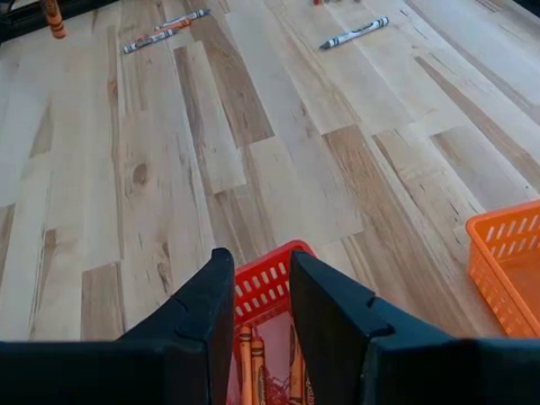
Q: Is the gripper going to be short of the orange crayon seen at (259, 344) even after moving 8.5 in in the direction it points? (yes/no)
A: no
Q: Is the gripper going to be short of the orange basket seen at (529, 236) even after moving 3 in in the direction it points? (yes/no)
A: yes
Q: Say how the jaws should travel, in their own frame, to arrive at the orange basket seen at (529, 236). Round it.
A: 8 in to the right; 2 in down; 5 in forward
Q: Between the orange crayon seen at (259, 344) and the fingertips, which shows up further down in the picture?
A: the orange crayon seen at (259, 344)
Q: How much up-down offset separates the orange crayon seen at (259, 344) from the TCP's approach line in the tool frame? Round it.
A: 5 in down
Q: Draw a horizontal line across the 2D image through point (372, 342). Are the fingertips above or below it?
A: above
